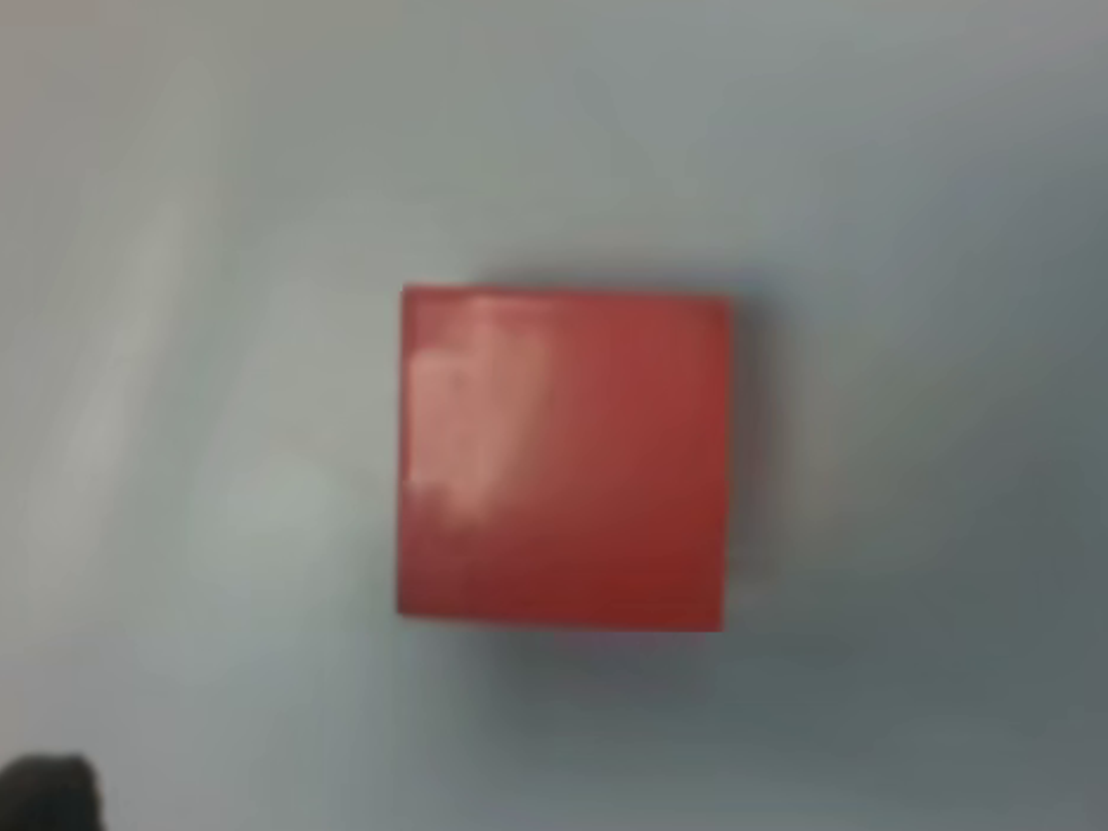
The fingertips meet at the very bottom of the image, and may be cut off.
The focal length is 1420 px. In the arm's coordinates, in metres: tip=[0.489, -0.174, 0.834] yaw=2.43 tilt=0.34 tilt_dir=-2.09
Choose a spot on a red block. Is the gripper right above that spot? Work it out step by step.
Red block: at (564, 460)
Spot straight below the gripper: (623, 622)
Error right in the image ≈ -0.006 m
Error up in the image ≈ 0.027 m
Image right, in the arm's axes = (cos(yaw), sin(yaw)) = (cos(2.43), sin(2.43)) = (-0.757, 0.653)
Image up, in the arm's axes = (-sin(yaw), cos(yaw)) = (-0.653, -0.757)
Move = error right * image right + error up * image up = -0.006 * (-0.757, 0.653) + 0.027 * (-0.653, -0.757) = (-0.013, -0.024) m
New position = tip + move = (0.489, -0.174) + (-0.013, -0.024) = (0.476, -0.198) m
Distance to move = sqrt((-0.013)^2 + (-0.024)^2) = 0.027 m
Lined up (within 0.02 m)? 0.027 >= 0.02, so no
